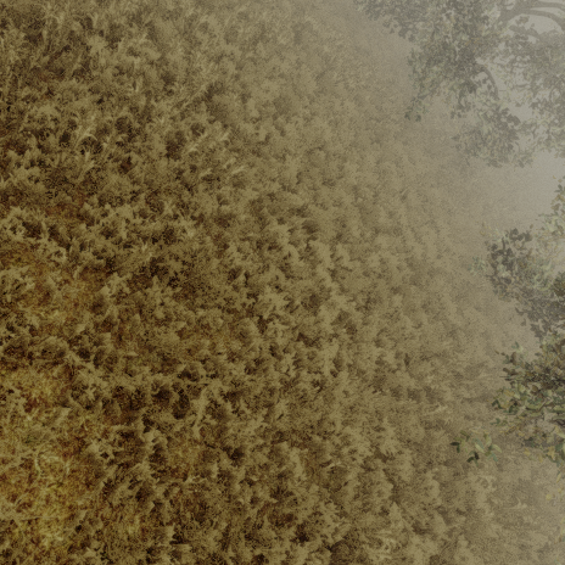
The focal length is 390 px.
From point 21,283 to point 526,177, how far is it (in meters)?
32.7

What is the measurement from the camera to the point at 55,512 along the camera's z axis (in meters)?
4.15

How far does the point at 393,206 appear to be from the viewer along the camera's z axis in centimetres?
1185

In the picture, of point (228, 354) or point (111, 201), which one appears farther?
point (228, 354)

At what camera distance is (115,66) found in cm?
671

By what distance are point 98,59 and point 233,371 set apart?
5770 millimetres

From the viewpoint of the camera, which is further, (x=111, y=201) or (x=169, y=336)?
(x=111, y=201)

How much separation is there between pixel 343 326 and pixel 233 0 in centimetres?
921

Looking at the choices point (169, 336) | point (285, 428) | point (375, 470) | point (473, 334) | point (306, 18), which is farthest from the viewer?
point (306, 18)

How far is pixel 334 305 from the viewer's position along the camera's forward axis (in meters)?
8.08

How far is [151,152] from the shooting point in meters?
5.93

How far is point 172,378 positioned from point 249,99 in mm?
6910

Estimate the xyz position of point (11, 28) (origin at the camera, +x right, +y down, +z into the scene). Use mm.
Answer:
(-3963, -3716, 5232)

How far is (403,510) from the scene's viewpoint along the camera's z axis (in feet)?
23.8

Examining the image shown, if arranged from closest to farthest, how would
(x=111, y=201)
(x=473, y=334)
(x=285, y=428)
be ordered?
(x=111, y=201) → (x=285, y=428) → (x=473, y=334)

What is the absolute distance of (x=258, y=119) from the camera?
9570mm

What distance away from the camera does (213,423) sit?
5.26 m

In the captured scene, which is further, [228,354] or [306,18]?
[306,18]

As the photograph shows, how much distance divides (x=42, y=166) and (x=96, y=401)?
3.14 m

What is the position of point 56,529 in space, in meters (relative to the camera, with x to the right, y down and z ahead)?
(-2.34, 2.52, 4.11)

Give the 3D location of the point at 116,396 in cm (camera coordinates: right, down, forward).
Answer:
(-211, 142, 495)

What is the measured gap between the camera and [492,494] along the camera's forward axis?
865cm

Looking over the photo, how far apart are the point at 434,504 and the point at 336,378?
10.5 ft
